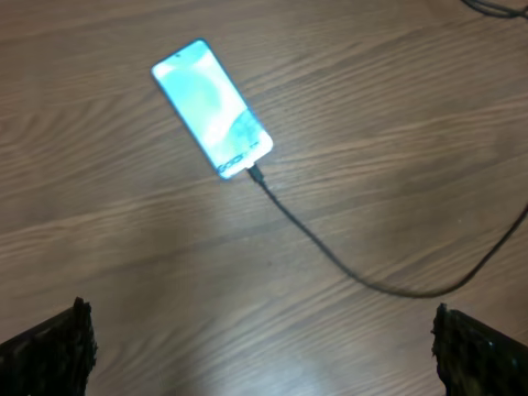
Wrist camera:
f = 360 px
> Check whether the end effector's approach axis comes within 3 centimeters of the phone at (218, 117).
No.
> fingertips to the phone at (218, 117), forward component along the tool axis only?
~0.354 meters.
